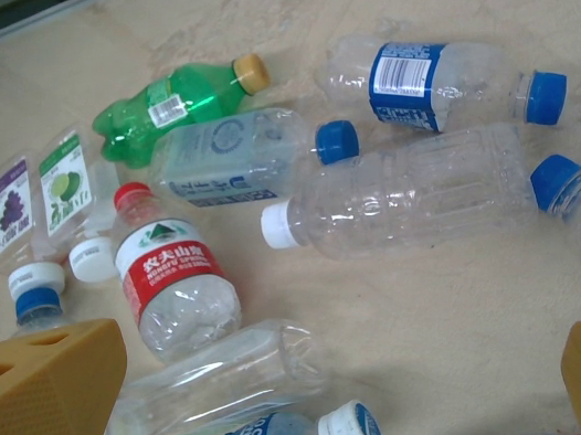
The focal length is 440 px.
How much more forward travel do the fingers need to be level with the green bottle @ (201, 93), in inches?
10.8 in.
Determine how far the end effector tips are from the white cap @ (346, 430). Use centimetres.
14.6 cm.
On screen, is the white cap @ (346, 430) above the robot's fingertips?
Nope.
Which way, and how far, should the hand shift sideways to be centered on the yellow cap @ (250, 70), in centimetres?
Left: 7.6 cm.
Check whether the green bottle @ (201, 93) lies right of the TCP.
Nope.
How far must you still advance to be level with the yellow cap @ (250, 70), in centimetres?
28.3 cm.
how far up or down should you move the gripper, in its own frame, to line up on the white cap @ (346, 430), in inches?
Down: 5.1 in.
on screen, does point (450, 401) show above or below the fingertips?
Below.
